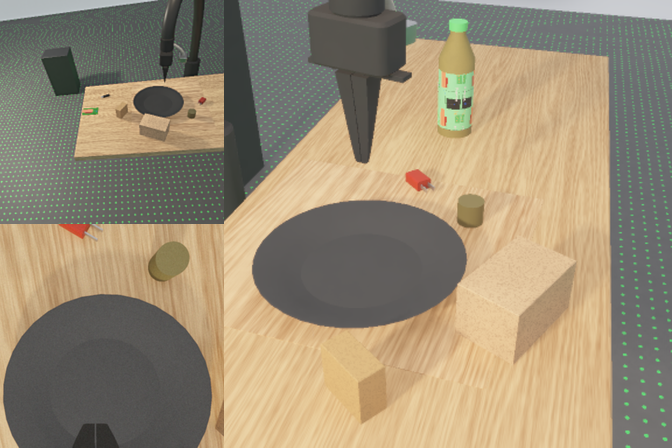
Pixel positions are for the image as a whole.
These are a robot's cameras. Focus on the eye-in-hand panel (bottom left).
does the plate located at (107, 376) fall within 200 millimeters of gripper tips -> yes
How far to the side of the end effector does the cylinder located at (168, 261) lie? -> 0.081 meters to the right
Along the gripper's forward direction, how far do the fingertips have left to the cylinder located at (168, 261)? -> 0.099 meters
